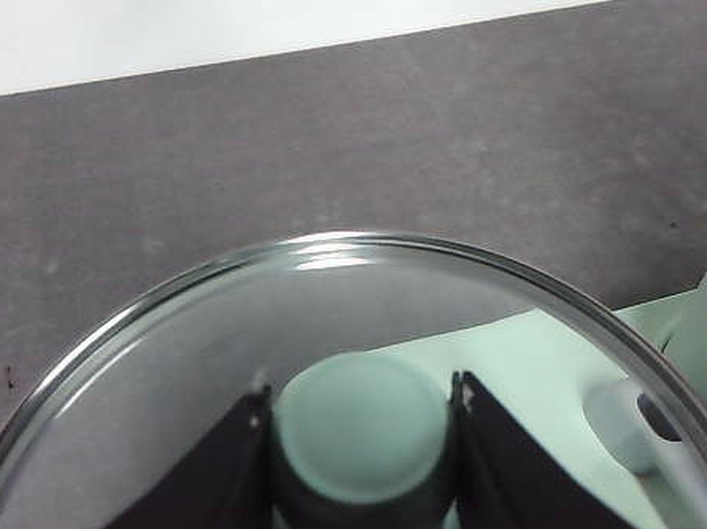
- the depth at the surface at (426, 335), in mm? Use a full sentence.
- The camera sees the surface at (426, 335) at a depth of 185 millimeters.
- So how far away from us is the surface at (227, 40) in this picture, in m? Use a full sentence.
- Measured from the camera, the surface at (227, 40) is 0.622 meters away.
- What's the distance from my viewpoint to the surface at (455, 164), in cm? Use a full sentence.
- From the lens, the surface at (455, 164) is about 56.2 centimeters away.
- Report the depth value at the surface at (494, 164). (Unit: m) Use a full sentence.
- Relative to the camera, the surface at (494, 164) sits at a depth of 0.563 meters.
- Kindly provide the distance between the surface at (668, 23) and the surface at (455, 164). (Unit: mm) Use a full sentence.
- The surface at (668, 23) and the surface at (455, 164) sit about 314 millimeters from each other.
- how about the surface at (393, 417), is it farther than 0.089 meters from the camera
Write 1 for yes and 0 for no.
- 1
